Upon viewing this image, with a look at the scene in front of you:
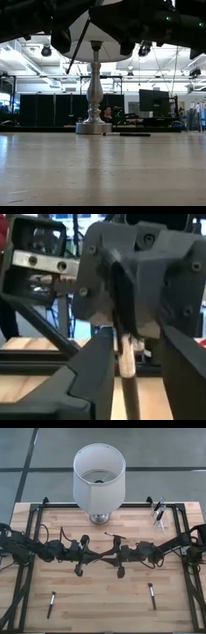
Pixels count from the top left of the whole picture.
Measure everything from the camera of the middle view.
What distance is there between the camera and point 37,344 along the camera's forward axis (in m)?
0.691

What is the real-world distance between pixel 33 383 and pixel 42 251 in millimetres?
401

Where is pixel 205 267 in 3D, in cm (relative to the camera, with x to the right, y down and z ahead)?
(5.3, -2.6, 14.6)

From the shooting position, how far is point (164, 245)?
0.149 m

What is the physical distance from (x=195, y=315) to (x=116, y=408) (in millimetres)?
342

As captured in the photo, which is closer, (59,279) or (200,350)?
(200,350)

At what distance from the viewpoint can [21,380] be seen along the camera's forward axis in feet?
1.812

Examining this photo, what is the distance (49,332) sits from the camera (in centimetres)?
53.6

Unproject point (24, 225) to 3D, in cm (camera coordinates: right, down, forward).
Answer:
(-4.9, -5.7, 17.9)

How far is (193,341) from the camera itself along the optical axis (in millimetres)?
91

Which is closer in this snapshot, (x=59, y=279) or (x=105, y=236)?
(x=105, y=236)

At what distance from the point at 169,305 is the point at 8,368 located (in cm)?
48.5

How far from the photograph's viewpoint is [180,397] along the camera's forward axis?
0.281 ft

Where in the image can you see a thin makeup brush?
(126,379)

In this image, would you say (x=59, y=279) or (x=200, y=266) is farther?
(x=59, y=279)

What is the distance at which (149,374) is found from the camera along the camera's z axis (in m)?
0.541

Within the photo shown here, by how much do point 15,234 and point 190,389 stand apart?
15.0 centimetres

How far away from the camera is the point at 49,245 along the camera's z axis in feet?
0.599
